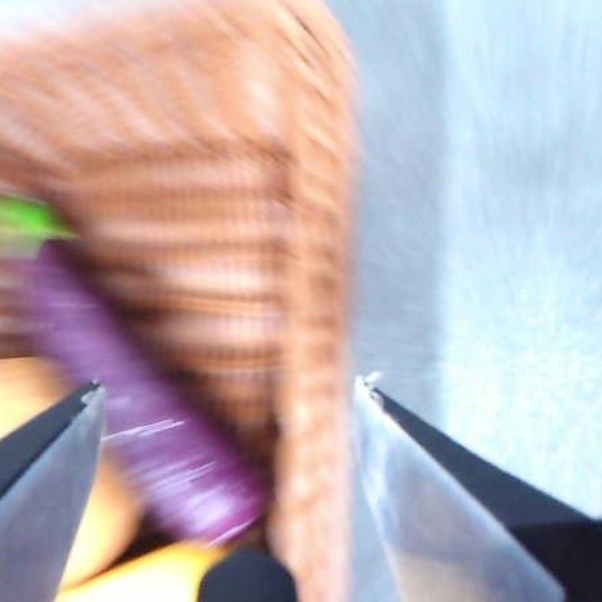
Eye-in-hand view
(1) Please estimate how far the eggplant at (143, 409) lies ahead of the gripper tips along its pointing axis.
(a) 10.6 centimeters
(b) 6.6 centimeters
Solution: b
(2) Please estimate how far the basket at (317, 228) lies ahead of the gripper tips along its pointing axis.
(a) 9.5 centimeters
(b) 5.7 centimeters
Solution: b
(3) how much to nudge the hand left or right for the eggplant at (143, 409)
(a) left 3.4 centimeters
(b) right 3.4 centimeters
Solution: a
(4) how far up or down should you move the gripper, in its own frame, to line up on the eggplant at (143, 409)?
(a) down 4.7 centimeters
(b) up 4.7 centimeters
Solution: a
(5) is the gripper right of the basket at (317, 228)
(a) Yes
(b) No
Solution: b
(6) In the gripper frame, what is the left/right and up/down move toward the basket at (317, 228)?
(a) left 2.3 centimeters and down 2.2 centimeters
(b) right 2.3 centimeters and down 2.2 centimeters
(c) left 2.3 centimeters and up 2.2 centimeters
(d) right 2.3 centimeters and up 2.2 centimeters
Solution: d
